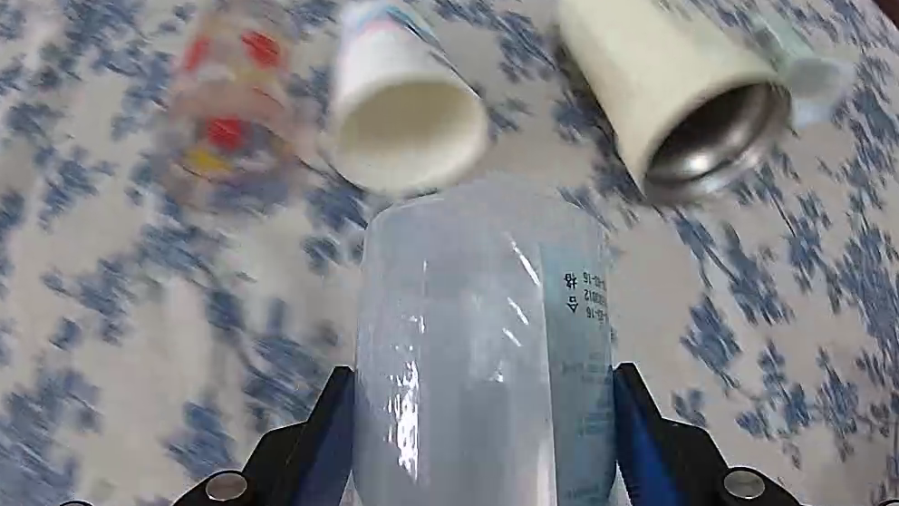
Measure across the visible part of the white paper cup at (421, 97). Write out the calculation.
Actual size: about 6.4 cm
Endpoints: (331, 96), (481, 99)
Apparent size = sqrt((481 - 331)^2 + (99 - 96)^2) = 150 px
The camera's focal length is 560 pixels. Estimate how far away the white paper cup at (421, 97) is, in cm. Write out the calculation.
Distance from the camera = focal length * actual size / apparent size = 560 * 6.4 / 150 = 23.9 cm
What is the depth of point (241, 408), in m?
0.20
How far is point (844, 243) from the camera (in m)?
0.30
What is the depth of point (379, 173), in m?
0.26
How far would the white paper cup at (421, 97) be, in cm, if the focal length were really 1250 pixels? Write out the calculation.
Distance from the camera = focal length * actual size / apparent size = 1250 * 6.4 / 150 = 53.3 cm
